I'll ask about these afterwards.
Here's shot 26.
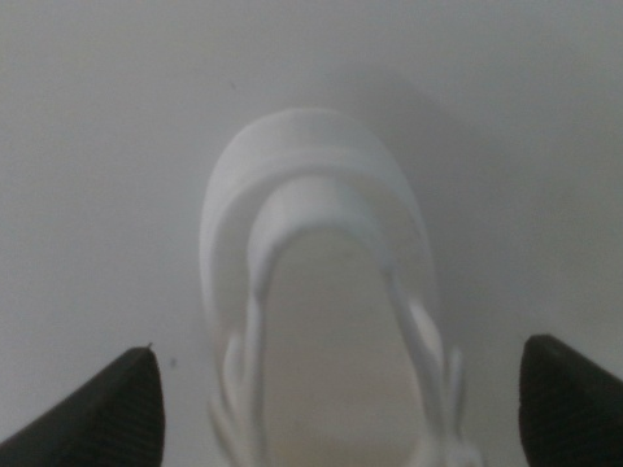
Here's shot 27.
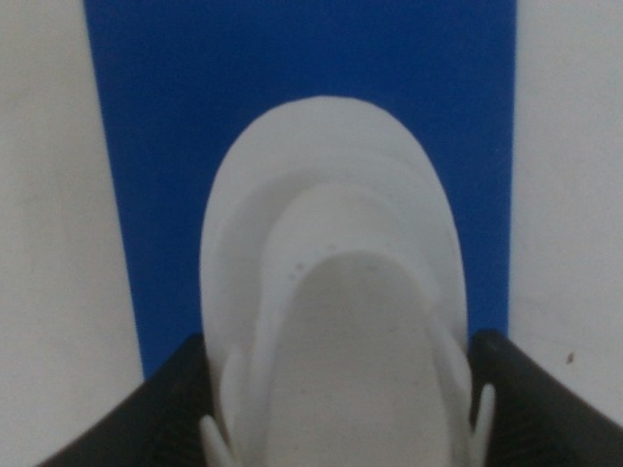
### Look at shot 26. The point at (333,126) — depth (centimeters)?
Around 13.7 cm.

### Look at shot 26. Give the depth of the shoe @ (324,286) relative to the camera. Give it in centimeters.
13.7 cm or so.

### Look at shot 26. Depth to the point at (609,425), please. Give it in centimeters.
8.3 cm from the camera.

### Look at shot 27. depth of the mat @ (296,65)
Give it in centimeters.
Its depth is about 15.1 cm.

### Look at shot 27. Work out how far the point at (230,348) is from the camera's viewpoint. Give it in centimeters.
Maybe 11.6 cm.

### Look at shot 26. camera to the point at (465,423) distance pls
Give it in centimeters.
The depth is 15.2 cm.

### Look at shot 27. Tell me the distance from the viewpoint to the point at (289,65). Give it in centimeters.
About 15.1 cm from the camera.

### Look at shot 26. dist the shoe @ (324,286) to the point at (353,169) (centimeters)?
It comes to 2.8 cm.

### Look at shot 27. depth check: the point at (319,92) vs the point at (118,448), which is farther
The point at (319,92), by depth.

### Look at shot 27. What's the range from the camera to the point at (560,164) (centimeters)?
14.9 cm or so.

